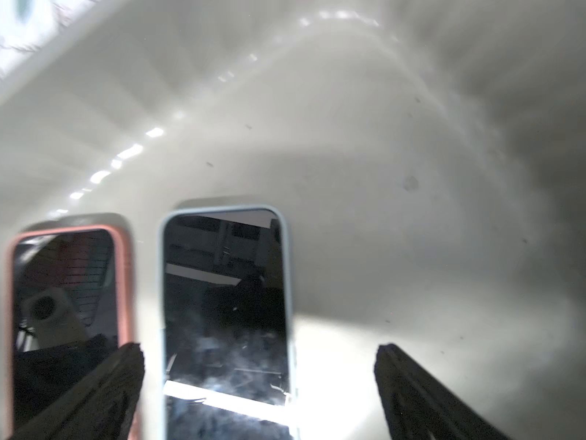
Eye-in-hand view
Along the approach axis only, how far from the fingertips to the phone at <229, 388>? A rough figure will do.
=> 2 centimetres
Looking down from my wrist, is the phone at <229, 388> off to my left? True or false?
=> true
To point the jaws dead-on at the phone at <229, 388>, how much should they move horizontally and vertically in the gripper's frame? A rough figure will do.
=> 2 centimetres to the left and 5 centimetres down
